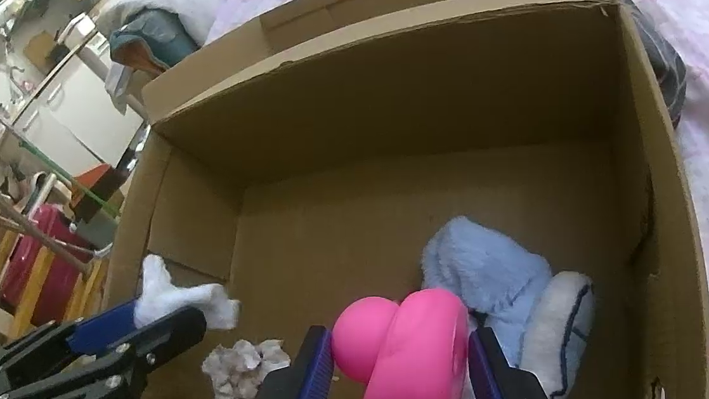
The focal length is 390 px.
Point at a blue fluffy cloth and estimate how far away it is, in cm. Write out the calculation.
Position in the image: (474, 261)
Edge pixels: (438, 231), (531, 314)
Apparent span = √((531 − 438)² + (314 − 231)²) = 125 px
Physical span ≈ 5.8 cm
Distance from the camera = focal length × physical span ÷ apparent span = 390 × 5.8 ÷ 125 = 18.1 cm
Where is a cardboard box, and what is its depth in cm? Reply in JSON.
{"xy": [485, 81], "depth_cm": 17.4}
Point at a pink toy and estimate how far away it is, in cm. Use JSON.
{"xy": [407, 350], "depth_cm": 10.0}
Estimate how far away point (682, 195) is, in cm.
9.3
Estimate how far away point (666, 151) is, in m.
0.10
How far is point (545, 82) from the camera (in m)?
0.17
